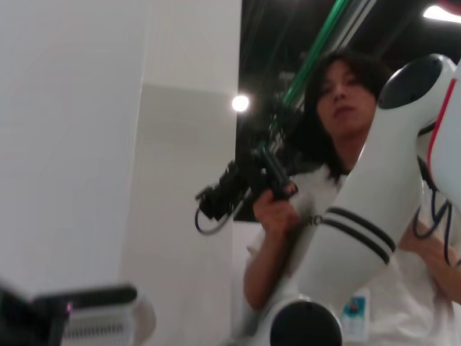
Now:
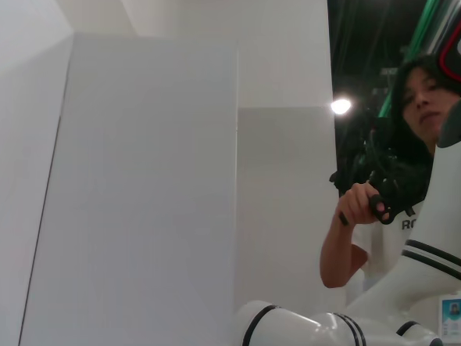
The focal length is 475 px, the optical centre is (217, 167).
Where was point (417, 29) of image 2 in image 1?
[318, 37]
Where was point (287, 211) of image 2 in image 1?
[182, 198]
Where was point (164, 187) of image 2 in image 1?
[47, 150]
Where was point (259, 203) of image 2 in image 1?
[154, 187]
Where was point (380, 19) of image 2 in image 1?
[284, 23]
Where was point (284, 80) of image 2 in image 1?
[191, 62]
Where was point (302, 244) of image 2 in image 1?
[195, 233]
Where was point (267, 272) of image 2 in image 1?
[156, 259]
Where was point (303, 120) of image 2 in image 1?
[207, 105]
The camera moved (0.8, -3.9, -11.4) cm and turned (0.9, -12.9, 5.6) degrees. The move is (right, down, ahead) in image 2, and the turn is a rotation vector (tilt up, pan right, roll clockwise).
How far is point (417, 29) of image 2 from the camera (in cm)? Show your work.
Same point in image 1: (318, 37)
Lens distortion: small
Corrected for the turn = (318, 37) rotated by (-0.9, 12.9, -5.6) degrees = (422, 20)
Disparity in y = 20 − 29 = -9 px, too small to triangulate
Depth ≈ 398.1 cm
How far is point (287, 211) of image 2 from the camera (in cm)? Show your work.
Same point in image 1: (182, 198)
Lens distortion: small
Corrected for the turn = (182, 198) rotated by (-0.9, 12.9, -5.6) degrees = (293, 204)
Disparity in y = 204 − 211 = -7 px, too small to triangulate
Depth ≈ 189.4 cm
